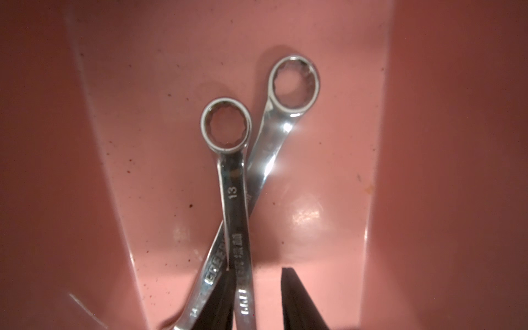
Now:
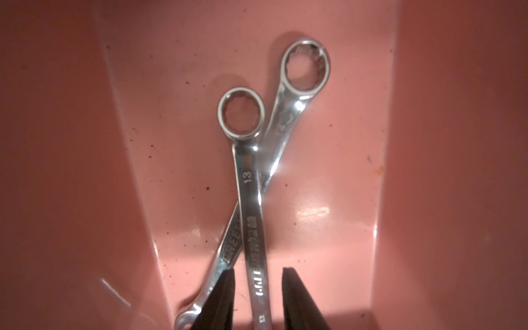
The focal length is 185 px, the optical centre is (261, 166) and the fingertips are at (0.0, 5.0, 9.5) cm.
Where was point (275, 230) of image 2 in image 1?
[261, 249]
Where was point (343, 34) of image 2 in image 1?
[333, 50]
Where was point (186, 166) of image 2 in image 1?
[168, 181]
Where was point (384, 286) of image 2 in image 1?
[373, 306]
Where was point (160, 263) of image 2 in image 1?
[139, 282]
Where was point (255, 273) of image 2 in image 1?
[240, 292]
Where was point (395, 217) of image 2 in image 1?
[384, 238]
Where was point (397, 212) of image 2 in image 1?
[387, 233]
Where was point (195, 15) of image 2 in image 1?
[178, 23]
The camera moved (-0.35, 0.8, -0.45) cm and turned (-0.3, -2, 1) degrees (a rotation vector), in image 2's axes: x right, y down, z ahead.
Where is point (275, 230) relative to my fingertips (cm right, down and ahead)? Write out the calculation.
In image 1: (261, 249)
Lens distortion: small
Corrected for the turn = (261, 249) rotated by (0.3, 2, -1) degrees = (269, 248)
Shift in y = 248 - 230 = 18 px
Pixels from centre = 248 - 166 = 82 px
Depth = (focal length * move down - pixels from centre * move ahead) / shift = (185 * 0.8 - 82 * (-0.45)) / 18 = (148 - (-36.9)) / 18 = 184.9 / 18 = 10.3 cm
Right of the camera: about 0.8 cm
Down from the camera: about 3.3 cm
From the fingertips = (right, down, depth) - fingertips = (0.8, 3.3, 10.3) - (0.0, 5.0, 9.5) = (0.8, -1.7, 0.8) cm
Between the fingers? maybe
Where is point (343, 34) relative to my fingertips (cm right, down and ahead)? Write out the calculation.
In image 1: (333, 50)
Lens distortion: small, but non-square pixels can throw off triangulation
Estimated depth: about 8.6 cm
Right of the camera: about 3.8 cm
Down from the camera: about -5.8 cm
From the fingertips = (right, down, depth) - fingertips = (3.8, -5.8, 8.6) - (0.0, 5.0, 9.5) = (3.8, -10.8, -0.9) cm
Between the fingers? no
